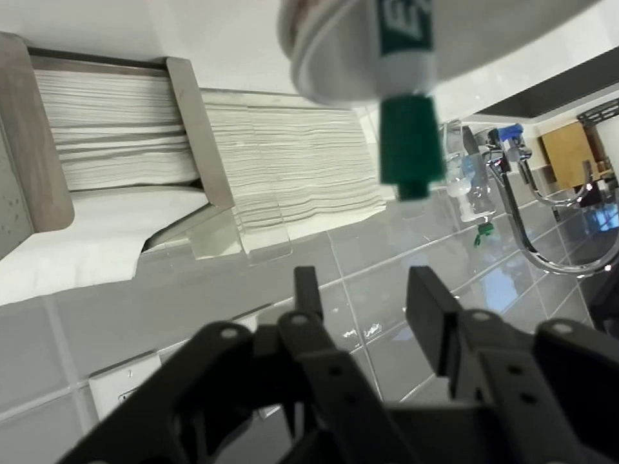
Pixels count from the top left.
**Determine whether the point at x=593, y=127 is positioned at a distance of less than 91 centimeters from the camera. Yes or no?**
no

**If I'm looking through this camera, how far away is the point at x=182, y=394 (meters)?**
0.095

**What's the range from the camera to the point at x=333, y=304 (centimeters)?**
68.7

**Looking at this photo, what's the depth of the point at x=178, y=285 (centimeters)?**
50.1

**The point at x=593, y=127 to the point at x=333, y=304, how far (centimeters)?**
113.0

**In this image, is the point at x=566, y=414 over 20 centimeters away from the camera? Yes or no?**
no

